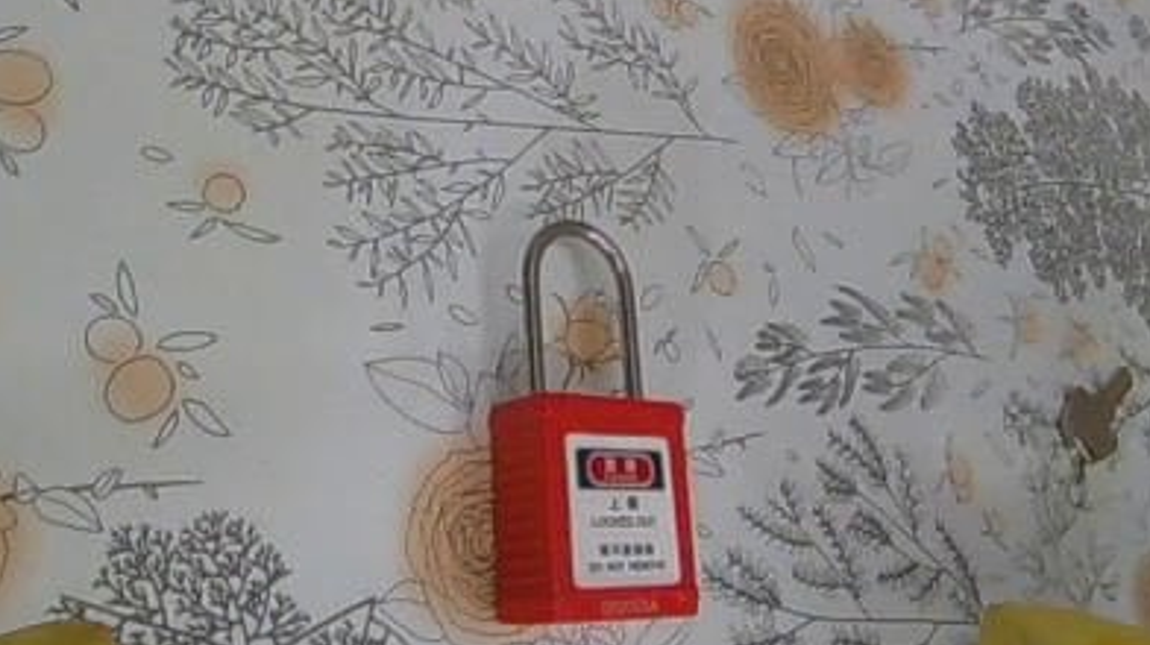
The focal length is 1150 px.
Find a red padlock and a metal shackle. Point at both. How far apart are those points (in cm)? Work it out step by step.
Red padlock: pixel (591, 505), depth: about 22.8 cm
Metal shackle: pixel (552, 233), depth: about 25.3 cm
Gap in the image plane: about 5.5 cm
Depth gap = 25.3 - 22.8 = 2.5 cm
Total distance = sqrt(gap in the image plane^2 + depth gap^2) = sqrt(5.5^2 + 2.5^2) = 6.0 cm
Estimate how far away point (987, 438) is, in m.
0.34
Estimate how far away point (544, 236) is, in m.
0.25
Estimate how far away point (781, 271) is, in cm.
31.0
